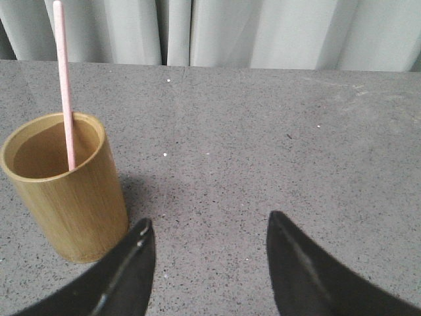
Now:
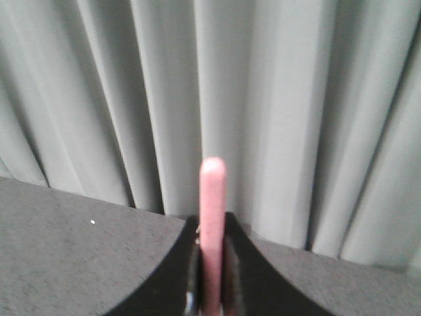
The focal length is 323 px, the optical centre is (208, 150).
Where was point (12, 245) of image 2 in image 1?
out of view
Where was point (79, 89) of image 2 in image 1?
out of view
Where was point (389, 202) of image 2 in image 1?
out of view
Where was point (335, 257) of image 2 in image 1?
[186, 67]
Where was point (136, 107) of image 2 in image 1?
out of view
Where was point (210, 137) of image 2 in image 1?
out of view
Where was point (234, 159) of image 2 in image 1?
out of view
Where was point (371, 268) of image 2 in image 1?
[216, 69]
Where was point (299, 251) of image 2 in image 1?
[155, 67]
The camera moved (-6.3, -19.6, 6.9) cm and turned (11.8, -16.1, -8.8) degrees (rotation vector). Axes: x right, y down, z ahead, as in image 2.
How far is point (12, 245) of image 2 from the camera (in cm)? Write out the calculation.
Same point in image 1: out of view, so can't triangulate
Estimated depth ≈ 57.8 cm
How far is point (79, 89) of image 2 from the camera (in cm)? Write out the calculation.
Same point in image 1: out of view, so can't triangulate
Estimated depth ≈ 54.1 cm
